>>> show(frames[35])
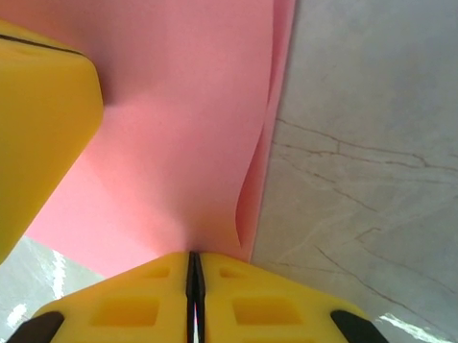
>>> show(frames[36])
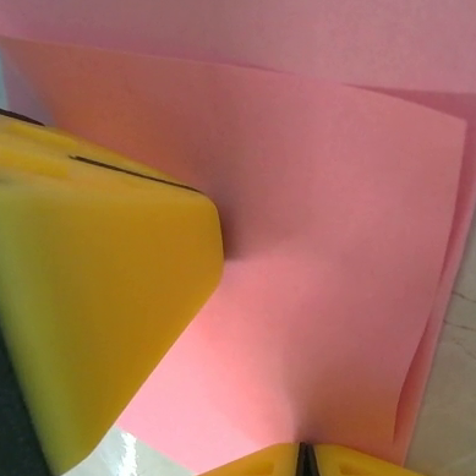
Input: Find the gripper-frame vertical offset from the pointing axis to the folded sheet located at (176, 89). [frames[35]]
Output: Up 46 mm
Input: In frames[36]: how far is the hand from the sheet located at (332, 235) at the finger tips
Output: 47 mm
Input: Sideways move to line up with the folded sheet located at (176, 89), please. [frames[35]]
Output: Left 4 mm
